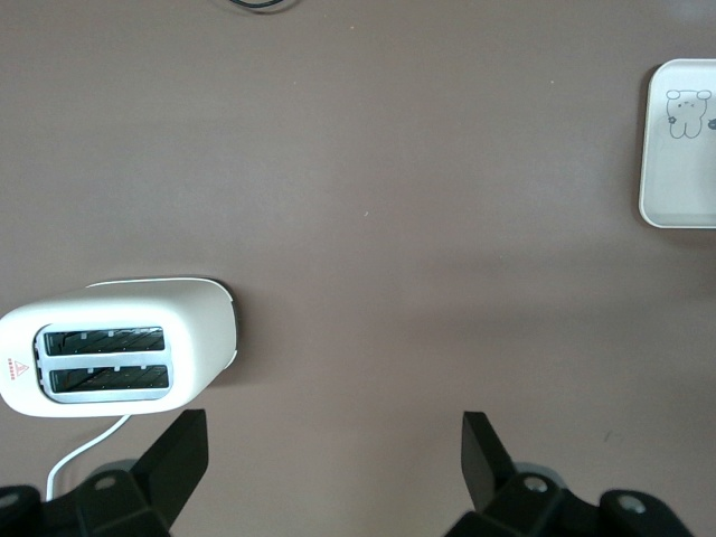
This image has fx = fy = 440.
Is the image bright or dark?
The image is moderately lit, with soft shadows on the surface.
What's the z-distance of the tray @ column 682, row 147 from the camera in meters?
0.582
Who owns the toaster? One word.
Unknown
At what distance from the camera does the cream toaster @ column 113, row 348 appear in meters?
0.478
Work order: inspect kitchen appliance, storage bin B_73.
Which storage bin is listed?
The storage bin listed is B_73.
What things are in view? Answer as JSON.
["white toaster", "white tray with animal drawing", "black gripper fingers", "white cord", "dark cable"]
